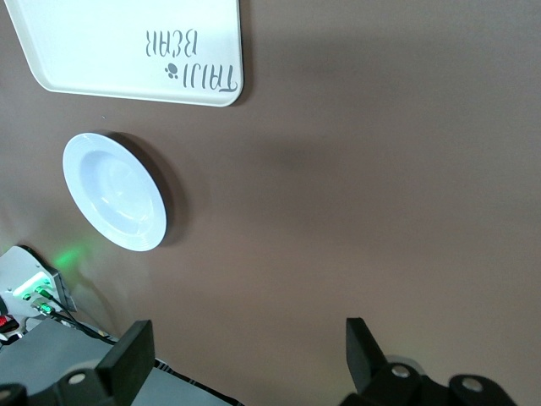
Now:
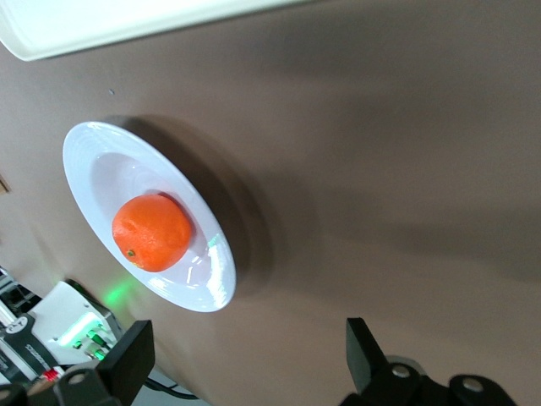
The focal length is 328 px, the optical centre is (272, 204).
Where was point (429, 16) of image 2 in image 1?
[245, 120]
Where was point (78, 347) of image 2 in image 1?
[27, 299]
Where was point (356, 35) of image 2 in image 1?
[222, 120]
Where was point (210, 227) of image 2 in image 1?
[155, 196]
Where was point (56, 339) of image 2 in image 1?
[10, 290]
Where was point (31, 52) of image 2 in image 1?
[54, 87]
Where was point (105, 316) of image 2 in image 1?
[53, 275]
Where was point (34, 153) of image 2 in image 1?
[26, 142]
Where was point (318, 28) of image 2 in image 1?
[209, 114]
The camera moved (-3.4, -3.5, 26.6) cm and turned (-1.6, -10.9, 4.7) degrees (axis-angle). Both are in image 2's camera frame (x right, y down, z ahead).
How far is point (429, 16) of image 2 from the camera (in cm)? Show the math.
Match in image 1: (245, 120)
Lens distortion: small
Without the rotation = (245, 120) rotated by (1.6, 10.9, -4.7) degrees = (300, 110)
Parallax in x = 300 - 429 = -129 px
Pixels from centre = 300 - 272 = 28 px
Depth = (focal length × move right - pixels from centre × move ahead) / parallax = (328 × (-3.4) - 28 × 26.6) / (-129) = (-1115.2 - 744.8) / (-129) = -1860 / (-129) = 14.4 cm
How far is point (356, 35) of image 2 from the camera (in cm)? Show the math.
Match in image 1: (222, 120)
Lens distortion: small
Without the rotation = (222, 120) rotated by (1.6, 10.9, -4.7) degrees = (278, 113)
Parallax in x = 278 - 356 = -78 px
Pixels from centre = 278 - 272 = 6 px
Depth = (focal length × move right - pixels from centre × move ahead) / parallax = (328 × (-3.4) - 6 × 26.6) / (-78) = (-1115.2 - 159.6) / (-78) = -1274.8 / (-78) = 16.3 cm
